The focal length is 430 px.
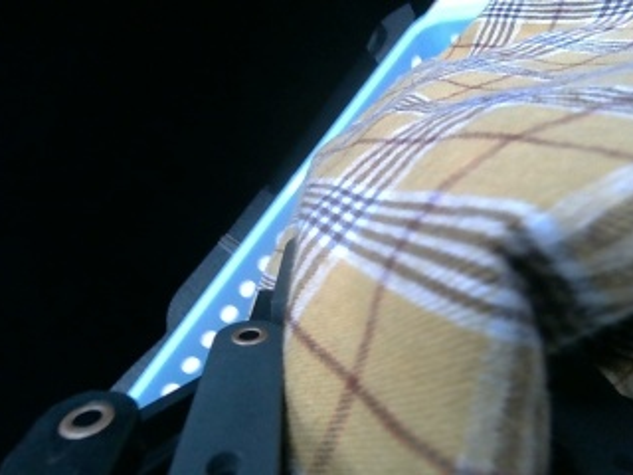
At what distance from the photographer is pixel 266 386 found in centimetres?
6.9

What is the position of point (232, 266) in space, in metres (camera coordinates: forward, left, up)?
(0.215, 0.042, -0.014)

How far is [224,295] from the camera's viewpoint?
212 millimetres

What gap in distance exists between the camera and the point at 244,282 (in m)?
0.215

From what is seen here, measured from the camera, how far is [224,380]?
0.071m

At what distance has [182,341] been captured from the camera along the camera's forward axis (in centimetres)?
20.7

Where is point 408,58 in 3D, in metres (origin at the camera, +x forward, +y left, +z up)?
(0.236, -0.051, 0.099)

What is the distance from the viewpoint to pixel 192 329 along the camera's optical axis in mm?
208

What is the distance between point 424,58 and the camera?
239mm

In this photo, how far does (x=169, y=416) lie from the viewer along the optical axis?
0.074m

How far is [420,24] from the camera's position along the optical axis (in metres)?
0.238

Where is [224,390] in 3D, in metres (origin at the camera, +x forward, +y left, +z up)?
(0.069, 0.015, -0.025)
